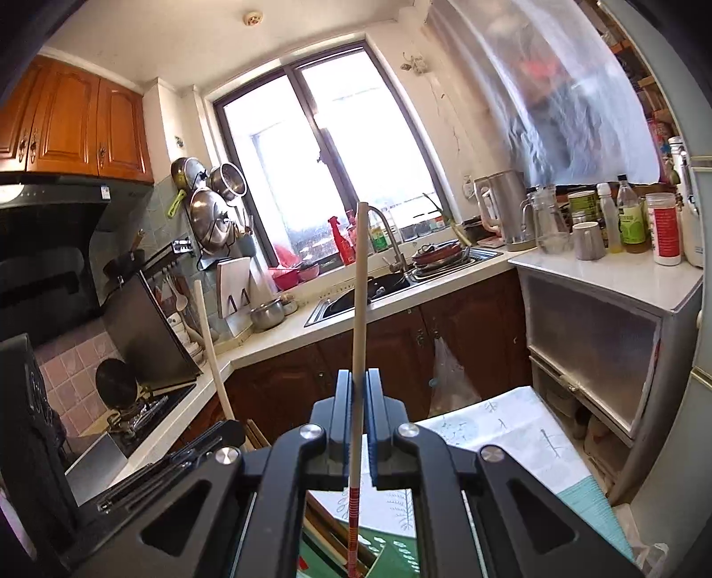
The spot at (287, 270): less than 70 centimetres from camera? No.
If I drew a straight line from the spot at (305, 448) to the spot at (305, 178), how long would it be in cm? They're about 157.8 centimetres apart.
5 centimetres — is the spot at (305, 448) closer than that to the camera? No.
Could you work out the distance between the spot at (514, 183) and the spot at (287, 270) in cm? Looks like 112.4 centimetres.
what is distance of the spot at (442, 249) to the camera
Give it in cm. It's 100.4 centimetres away.
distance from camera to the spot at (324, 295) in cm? Approximately 139.5 centimetres.
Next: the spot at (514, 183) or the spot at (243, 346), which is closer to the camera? The spot at (514, 183) sits closer.
